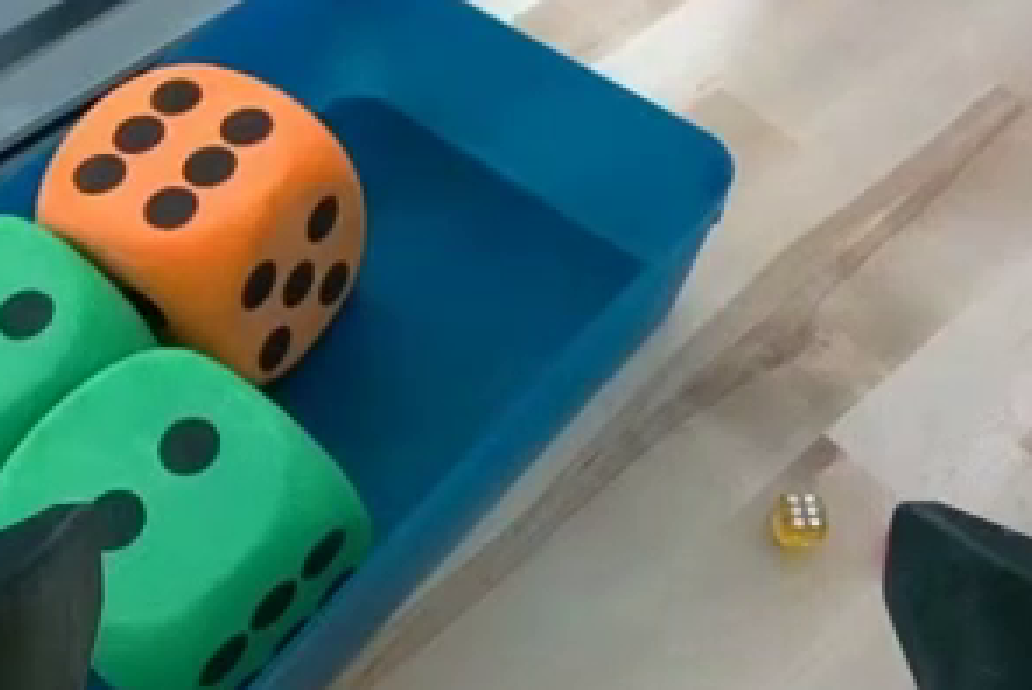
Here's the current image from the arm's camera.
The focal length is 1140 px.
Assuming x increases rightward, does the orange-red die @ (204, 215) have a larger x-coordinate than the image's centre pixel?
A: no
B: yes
A: no
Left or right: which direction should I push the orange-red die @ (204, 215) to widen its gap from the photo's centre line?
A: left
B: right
A: left
